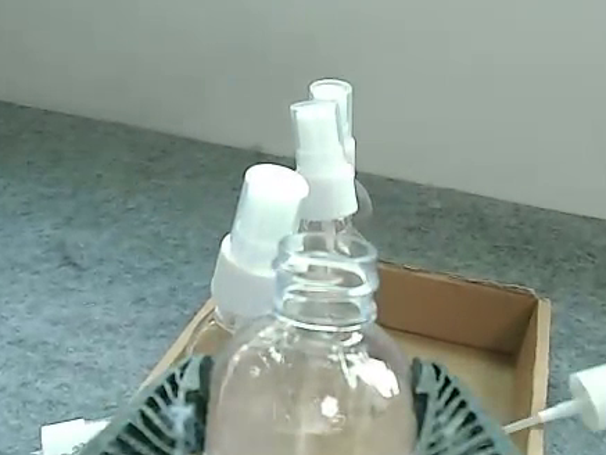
* **viewer distance to point (393,219):** 17.3in.
* **point (359,90) camera range:** 18.6in.
* **viewer distance to point (106,42):** 21.5in.
